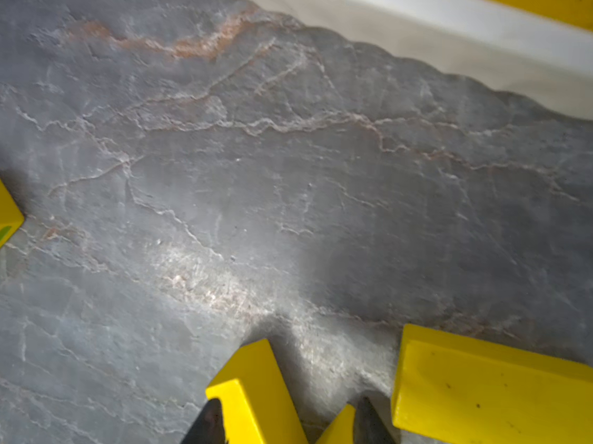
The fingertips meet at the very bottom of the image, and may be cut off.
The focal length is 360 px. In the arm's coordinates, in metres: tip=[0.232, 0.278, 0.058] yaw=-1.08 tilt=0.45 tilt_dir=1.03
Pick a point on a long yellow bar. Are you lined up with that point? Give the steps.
Long yellow bar: at (269, 437)
Where the gripper would land: (314, 348)
Offset right in the picture ~ -0.010 m
Offset up in the picture ~ -0.019 m
Picture right, in the arm's axes = (cos(yaw), sin(yaw)) = (cos(-1.08), sin(-1.08)) = (0.471, -0.882)
Picture up, in the arm's axes = (-sin(yaw), cos(yaw)) = (0.882, 0.471)
Move = offset right * picture right + offset up * picture up = -0.010 * (0.471, -0.882) + (-0.019) * (0.882, 0.471) = (-0.021, 0.000) m
Goal = tip + move = (0.232, 0.278) + (-0.021, 0.000) = (0.211, 0.278) m
Length of the move = sqrt((-0.021)**2 + 0.000**2) = 0.021 m
Lined up (within 0.02 m)? 0.021 >= 0.02, so no
